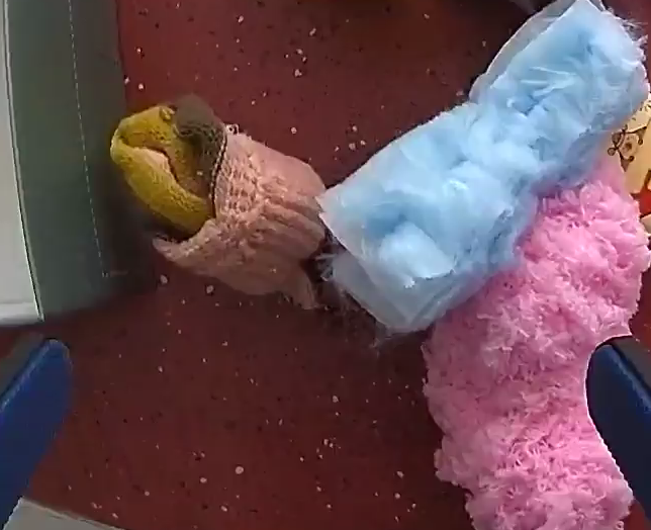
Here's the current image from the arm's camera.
Range to the surface at (40, 173)? Tell me briefly. Answer: It's roughly 8.2 inches from the lens.
Has the surface at (77, 496) got more than 5 inches of space between it and the camera? (yes/no) Answer: Yes.
i need the depth for the surface at (53, 212)
Tell me briefly. Answer: Around 8.4 inches.
Estimate, in the real 3D scene, the distance from the surface at (40, 173) to the surface at (77, 496). Tell me briefly. Answer: It's about 7.9 inches.
